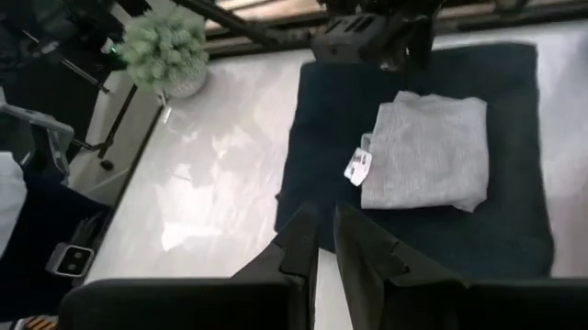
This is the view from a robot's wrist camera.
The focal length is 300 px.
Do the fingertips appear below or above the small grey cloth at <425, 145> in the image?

Below.

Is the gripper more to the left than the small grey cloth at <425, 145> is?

Yes

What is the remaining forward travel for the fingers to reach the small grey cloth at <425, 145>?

About 19.5 cm.

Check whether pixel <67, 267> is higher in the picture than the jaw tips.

No.

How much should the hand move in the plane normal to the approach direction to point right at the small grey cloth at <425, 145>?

Right: 12.2 cm and down: 3.0 cm.

